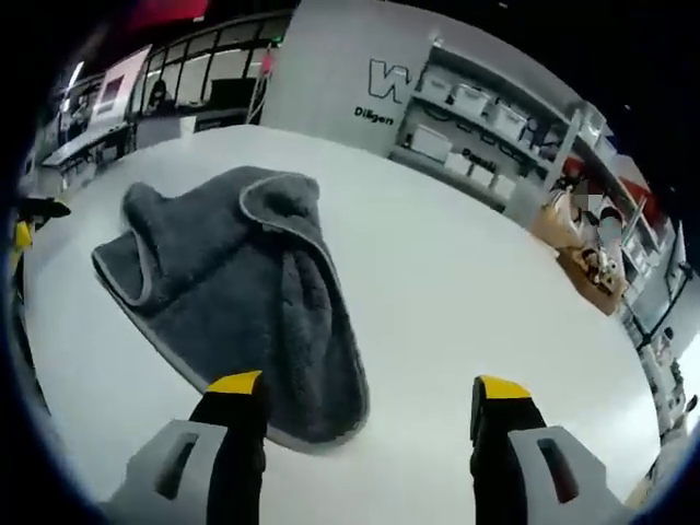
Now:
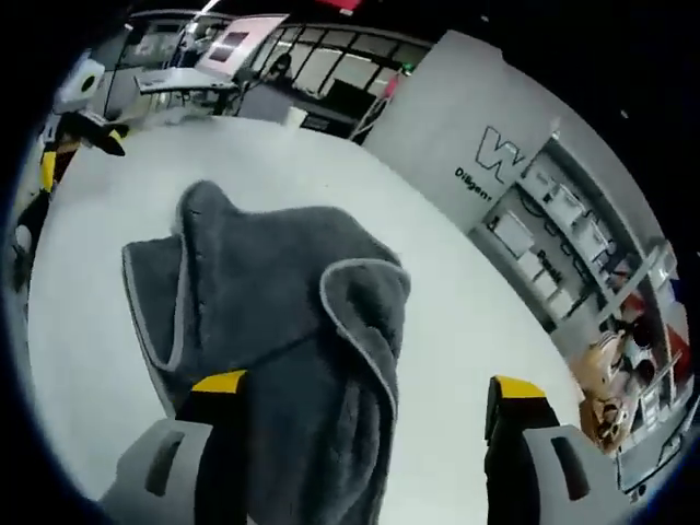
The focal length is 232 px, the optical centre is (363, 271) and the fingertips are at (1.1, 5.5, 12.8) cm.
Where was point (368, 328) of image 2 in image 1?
[287, 217]
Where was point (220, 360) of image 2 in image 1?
[180, 276]
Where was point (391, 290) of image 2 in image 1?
[296, 187]
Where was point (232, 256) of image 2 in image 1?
[171, 218]
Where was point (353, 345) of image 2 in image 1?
[278, 228]
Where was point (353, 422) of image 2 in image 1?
[296, 279]
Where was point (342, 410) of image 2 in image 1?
[284, 276]
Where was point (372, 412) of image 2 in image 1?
[312, 270]
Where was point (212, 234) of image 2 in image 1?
[153, 210]
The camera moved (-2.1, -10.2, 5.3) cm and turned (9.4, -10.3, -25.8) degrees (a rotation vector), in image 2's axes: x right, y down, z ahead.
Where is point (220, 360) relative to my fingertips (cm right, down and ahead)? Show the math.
Same point in image 1: (180, 276)
Lens distortion: too large to triangulate
Estimated depth ≈ 14.3 cm
Right of the camera ≈ -10.9 cm
Down from the camera ≈ 6.7 cm
Offset = (right, down, depth) - fingertips = (-10.9, 6.7, 14.3) - (1.1, 5.5, 12.8) = (-12.0, 1.2, 1.5) cm
Between the fingers? no
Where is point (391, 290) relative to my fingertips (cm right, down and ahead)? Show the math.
Same point in image 1: (296, 187)
Lens distortion: too large to triangulate
Estimated depth ≈ 25.9 cm
Right of the camera = (x - centre x) · depth / focal length = (391 - 363) · 25.9 / 232 = 3.1 cm
Down from the camera = (y - centre y) · depth / focal length = (290 - 271) · 25.9 / 232 = 2.1 cm
Offset = (right, down, depth) - fingertips = (3.1, 2.1, 25.9) - (1.1, 5.5, 12.8) = (2.0, -3.4, 13.1) cm
Between the fingers? no
